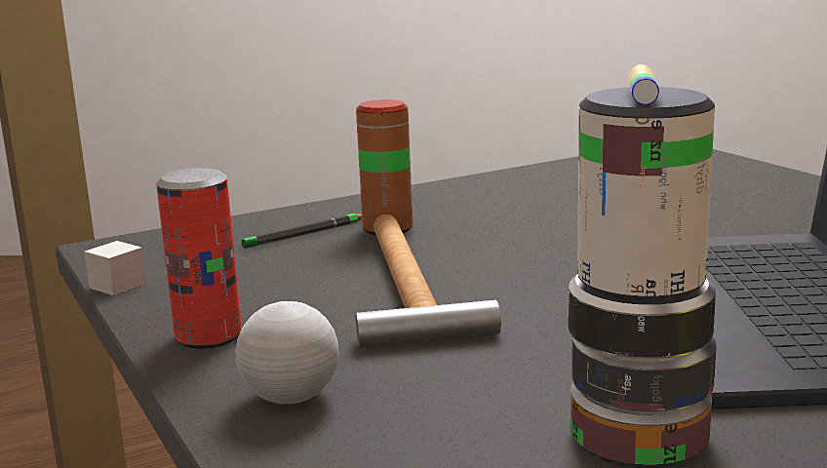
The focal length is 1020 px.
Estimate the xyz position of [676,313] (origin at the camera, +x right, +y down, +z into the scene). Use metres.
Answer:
(0.146, 0.044, 0.567)

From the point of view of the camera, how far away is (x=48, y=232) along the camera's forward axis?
74.07 inches

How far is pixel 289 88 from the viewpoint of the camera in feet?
11.838

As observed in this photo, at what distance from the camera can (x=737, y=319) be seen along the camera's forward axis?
2.560ft

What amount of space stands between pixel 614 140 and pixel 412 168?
307.7 cm

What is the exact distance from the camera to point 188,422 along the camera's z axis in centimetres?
68.0

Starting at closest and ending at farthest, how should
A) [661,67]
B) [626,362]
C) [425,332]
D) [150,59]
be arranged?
[626,362]
[425,332]
[661,67]
[150,59]

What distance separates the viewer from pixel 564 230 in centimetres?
104.9

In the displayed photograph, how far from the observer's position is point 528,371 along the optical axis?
28.90 inches

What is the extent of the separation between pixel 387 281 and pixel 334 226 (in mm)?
179

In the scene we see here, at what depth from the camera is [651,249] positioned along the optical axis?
1.834 ft

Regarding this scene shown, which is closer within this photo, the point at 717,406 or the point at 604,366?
the point at 604,366

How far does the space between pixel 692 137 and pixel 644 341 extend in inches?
4.58

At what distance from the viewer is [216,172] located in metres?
0.783

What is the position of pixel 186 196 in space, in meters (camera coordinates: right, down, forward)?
(-0.168, -0.028, 0.754)

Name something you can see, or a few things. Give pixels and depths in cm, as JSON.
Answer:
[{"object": "block", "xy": [115, 267], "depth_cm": 91.3}]

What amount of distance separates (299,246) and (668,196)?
546mm

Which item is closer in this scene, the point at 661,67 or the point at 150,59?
the point at 661,67
